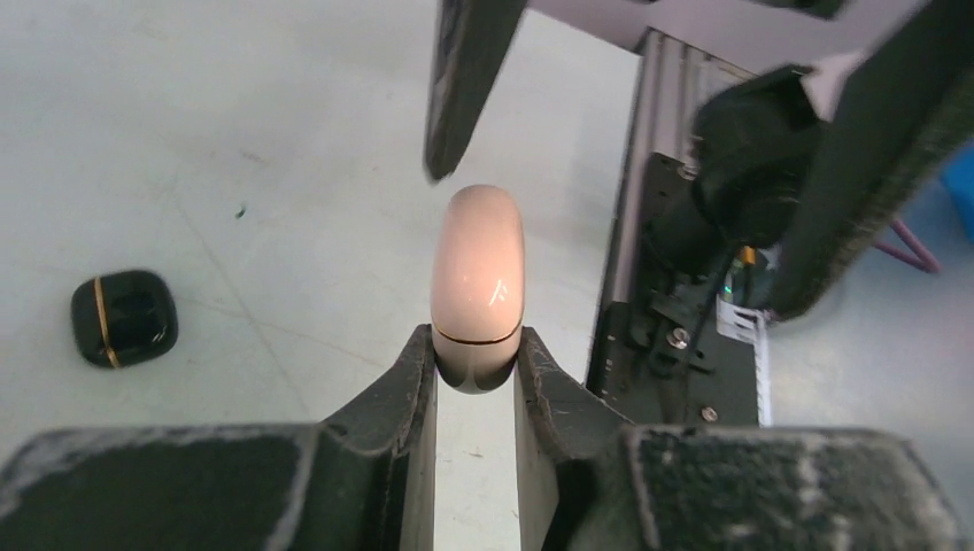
[INFO] distance camera to the pale earbud @ x=478, y=266: 111 millimeters
[INFO] the small black pebble-shaped case @ x=123, y=307 z distance from camera: 251 millimeters
[INFO] the pale earbud @ x=478, y=266 overall length: 52 millimeters
[INFO] the pale earbud @ x=478, y=266 / the small black pebble-shaped case @ x=123, y=307 distance: 233 millimeters
